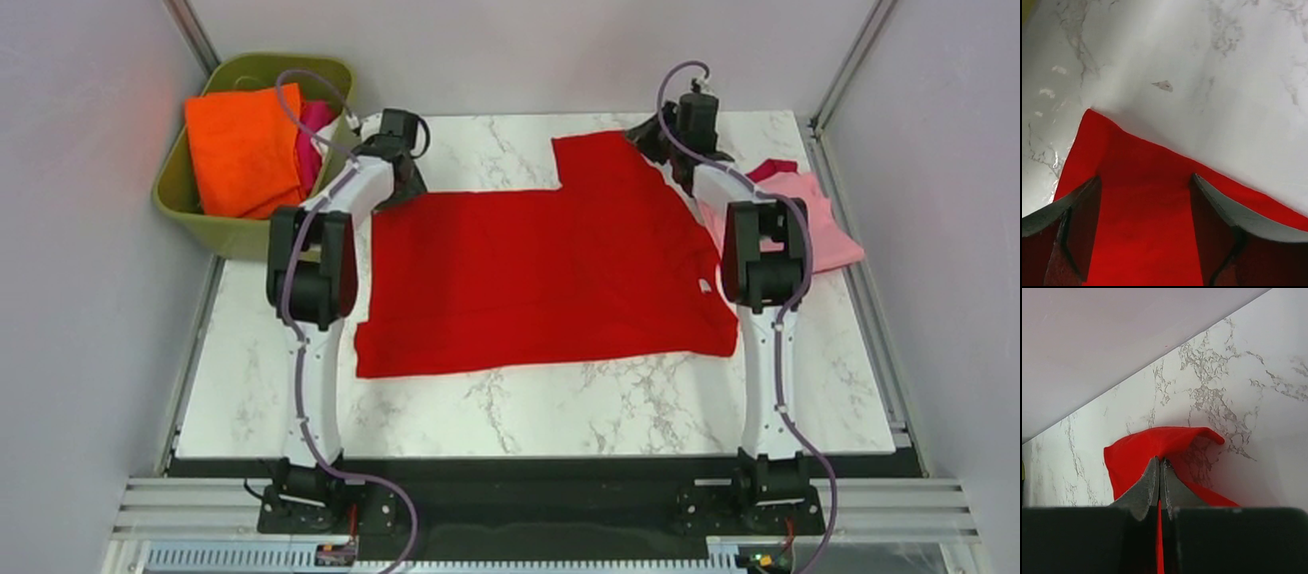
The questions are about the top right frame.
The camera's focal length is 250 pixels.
1. How long is a straight line from the fingertips to the red cloth near (1143, 233)?
0.037 metres
